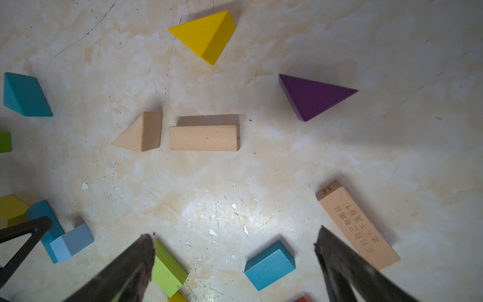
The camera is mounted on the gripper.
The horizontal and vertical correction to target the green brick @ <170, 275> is 0.081 m left and 0.135 m down.
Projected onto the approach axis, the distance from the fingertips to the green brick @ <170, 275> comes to 0.055 m.
